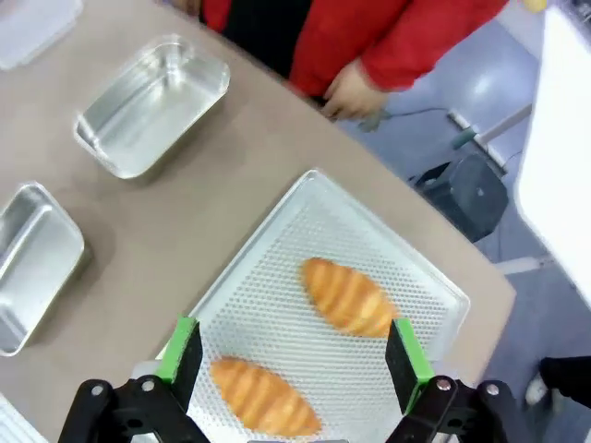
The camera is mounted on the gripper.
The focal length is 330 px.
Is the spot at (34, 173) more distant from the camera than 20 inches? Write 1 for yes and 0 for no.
0
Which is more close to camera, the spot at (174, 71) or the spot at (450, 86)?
the spot at (174, 71)
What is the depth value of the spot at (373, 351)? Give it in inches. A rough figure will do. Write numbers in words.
sixteen inches
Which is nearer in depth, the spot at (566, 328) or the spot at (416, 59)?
the spot at (416, 59)
